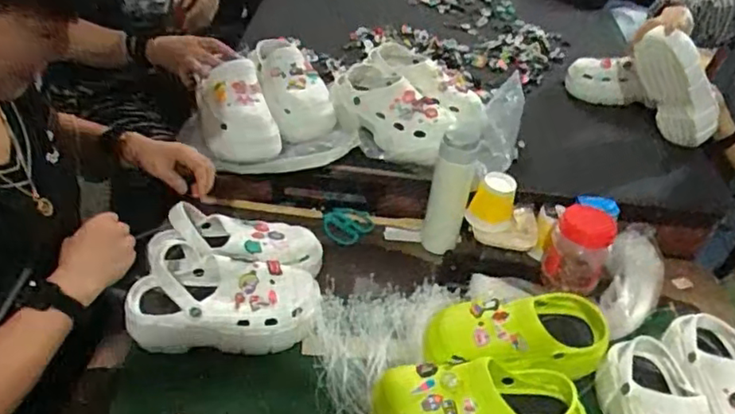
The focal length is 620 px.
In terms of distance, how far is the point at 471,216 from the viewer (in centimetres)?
102.8

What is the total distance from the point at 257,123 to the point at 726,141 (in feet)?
2.89

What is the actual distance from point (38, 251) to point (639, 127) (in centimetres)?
108.4

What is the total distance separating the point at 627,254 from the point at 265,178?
61.6 centimetres

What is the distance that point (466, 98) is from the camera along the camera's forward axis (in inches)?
44.43

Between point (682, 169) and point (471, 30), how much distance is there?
24.77 inches

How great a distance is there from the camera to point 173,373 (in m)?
0.81

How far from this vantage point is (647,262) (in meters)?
0.99

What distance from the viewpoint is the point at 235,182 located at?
1052 millimetres

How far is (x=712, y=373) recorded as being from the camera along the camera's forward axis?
791 mm

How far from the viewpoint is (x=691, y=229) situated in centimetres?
111.8

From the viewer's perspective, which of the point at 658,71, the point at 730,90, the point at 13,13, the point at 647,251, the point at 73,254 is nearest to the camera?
the point at 13,13

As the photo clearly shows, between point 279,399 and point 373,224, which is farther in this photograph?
point 373,224

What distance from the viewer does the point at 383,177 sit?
1055 mm

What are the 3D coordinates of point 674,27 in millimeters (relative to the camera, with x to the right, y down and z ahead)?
(559, -326, 1128)

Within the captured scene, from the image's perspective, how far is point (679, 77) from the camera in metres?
1.13

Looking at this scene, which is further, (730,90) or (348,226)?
(730,90)

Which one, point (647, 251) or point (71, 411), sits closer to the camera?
point (71, 411)

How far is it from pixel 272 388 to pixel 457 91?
24.37 inches

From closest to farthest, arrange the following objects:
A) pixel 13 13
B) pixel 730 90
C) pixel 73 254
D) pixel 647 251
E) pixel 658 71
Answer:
pixel 13 13 → pixel 73 254 → pixel 647 251 → pixel 658 71 → pixel 730 90

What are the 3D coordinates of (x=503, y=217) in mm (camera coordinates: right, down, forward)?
(222, 17, 1011)

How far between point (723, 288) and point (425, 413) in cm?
62.0

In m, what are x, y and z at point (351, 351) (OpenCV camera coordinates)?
(-0.023, 0.200, 0.859)
